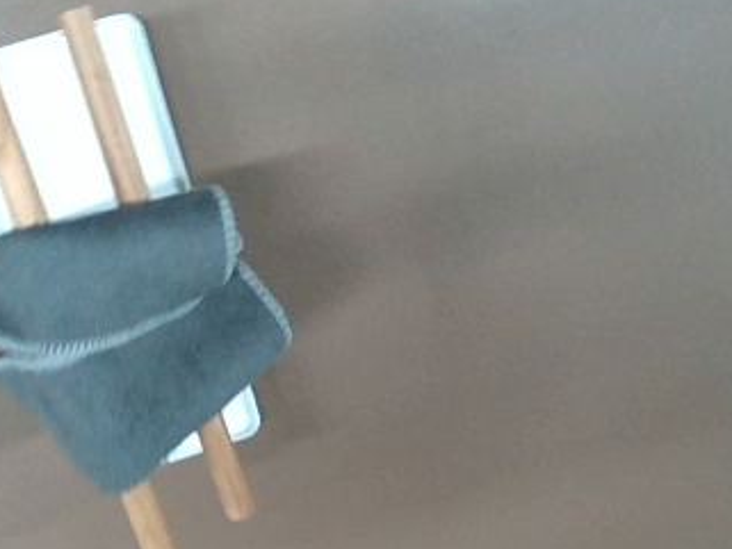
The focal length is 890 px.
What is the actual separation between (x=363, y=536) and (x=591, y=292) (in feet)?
0.675

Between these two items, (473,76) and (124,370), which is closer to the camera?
(124,370)

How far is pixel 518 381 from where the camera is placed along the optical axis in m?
0.552

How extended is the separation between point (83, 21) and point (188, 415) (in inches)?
6.59

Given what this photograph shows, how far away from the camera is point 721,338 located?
0.581 metres

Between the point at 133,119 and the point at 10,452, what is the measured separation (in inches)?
7.88

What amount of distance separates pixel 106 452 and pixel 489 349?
0.261 m

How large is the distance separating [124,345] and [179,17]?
7.52 inches

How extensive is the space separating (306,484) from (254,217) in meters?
0.166

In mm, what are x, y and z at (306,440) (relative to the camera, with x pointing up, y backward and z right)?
(-100, -526, -36)

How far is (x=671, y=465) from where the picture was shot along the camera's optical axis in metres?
0.592

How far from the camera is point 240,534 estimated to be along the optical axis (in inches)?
20.75

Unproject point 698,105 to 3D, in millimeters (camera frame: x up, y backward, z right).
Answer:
(97, -545, 193)

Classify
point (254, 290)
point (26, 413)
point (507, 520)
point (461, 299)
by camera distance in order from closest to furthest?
point (254, 290)
point (26, 413)
point (461, 299)
point (507, 520)

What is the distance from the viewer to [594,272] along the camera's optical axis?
1.803ft

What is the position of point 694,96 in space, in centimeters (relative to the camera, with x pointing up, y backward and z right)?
(10.2, -54.3, 19.0)

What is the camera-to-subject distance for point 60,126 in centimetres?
44.7

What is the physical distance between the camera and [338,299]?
0.513m

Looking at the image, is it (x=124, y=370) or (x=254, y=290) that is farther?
(x=254, y=290)

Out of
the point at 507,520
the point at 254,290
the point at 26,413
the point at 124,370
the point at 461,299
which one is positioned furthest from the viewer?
the point at 507,520

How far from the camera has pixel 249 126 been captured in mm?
481

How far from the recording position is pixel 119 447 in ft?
1.180

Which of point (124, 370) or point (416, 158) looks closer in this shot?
point (124, 370)
